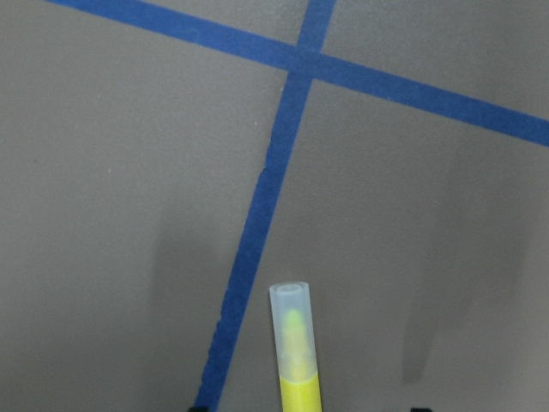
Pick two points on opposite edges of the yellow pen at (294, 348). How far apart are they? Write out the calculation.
Actual size ≈ 1.5 cm
Edges: (276, 350), (314, 346)
Apparent size = √((314 − 276)² + (350 − 346)²) = 38 px
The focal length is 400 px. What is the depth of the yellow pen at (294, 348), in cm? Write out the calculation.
Depth = focal length × actual size ÷ apparent size = 400 × 1.5 ÷ 38 = 15.8 cm
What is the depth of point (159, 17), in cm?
15.6
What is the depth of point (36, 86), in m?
0.157
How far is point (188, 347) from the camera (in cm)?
16.6
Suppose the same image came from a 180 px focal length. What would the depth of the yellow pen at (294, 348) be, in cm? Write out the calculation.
Depth = focal length × actual size ÷ apparent size = 180 × 1.5 ÷ 38 = 7.1 cm
